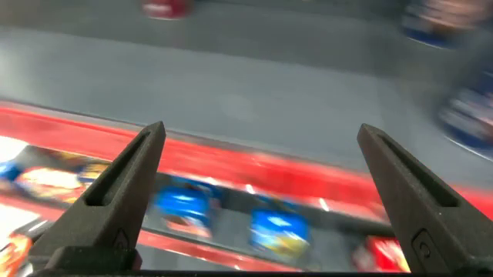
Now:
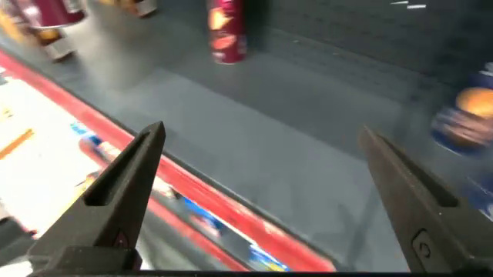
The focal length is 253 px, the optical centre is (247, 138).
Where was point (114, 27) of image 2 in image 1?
out of view
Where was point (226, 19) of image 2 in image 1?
out of view
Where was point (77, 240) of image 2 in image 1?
on the gripper
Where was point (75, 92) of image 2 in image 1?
out of view
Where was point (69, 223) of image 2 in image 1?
on the gripper
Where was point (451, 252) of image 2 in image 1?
on the gripper
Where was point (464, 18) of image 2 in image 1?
out of view
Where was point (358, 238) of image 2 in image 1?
hidden
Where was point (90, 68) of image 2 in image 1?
out of view
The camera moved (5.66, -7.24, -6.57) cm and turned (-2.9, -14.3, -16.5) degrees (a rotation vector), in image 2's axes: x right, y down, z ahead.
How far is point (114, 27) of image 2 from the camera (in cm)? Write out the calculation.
Same point in image 1: out of view, so can't triangulate
Depth by eye ≈ 51.6 cm
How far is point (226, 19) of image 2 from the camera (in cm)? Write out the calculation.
Same point in image 1: out of view, so can't triangulate
Depth by eye ≈ 40.9 cm
